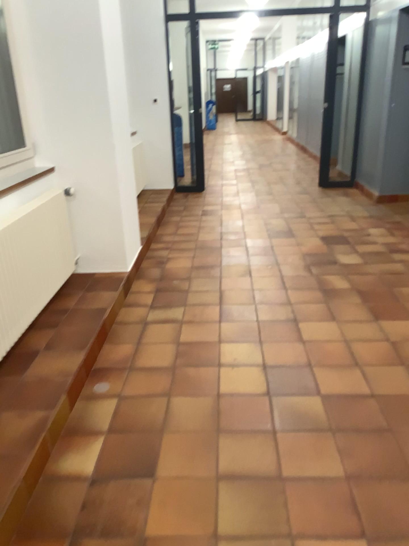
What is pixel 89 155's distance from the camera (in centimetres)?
323

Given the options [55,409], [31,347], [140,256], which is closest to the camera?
[55,409]

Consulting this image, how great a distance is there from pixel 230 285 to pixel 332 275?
84 centimetres

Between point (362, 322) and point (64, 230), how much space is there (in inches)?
83.8

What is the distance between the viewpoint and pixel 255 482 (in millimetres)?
1729

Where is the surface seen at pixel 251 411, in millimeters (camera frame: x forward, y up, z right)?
(2105, -675, 223)

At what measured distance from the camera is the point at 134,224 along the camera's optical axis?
360 cm

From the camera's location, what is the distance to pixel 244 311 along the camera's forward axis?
307 centimetres

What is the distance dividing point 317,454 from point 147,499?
707mm

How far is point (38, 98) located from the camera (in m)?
3.09

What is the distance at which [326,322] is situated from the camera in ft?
9.48

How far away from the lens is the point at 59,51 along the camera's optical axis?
2982 mm

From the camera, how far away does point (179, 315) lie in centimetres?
304

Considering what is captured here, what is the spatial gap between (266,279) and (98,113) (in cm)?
175

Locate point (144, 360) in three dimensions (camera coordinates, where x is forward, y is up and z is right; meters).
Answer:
(2.55, -0.53, -0.33)

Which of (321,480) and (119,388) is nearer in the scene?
(321,480)

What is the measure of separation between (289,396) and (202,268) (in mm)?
1787

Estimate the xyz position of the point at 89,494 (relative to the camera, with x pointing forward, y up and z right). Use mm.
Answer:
(1698, -858, -430)

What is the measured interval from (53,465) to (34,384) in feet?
1.48

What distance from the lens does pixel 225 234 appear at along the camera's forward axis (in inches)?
183

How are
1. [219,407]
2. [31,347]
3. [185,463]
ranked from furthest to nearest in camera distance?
[31,347], [219,407], [185,463]

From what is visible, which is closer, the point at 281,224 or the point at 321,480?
the point at 321,480

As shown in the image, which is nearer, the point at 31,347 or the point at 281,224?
the point at 31,347
